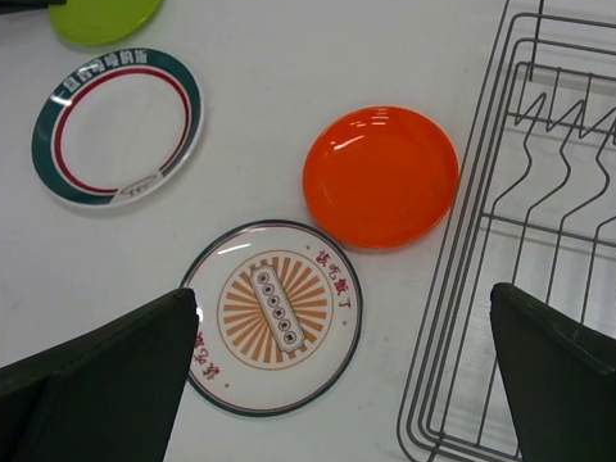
### If the dish rack at [612, 198] were dragged vertically to the bottom of the photo, would the bottom-left quarter contain it?
no

### Taking x to grow rightward, would the offset dx = x_centre - x_object for the dish rack at [612, 198] be positive or negative?
negative

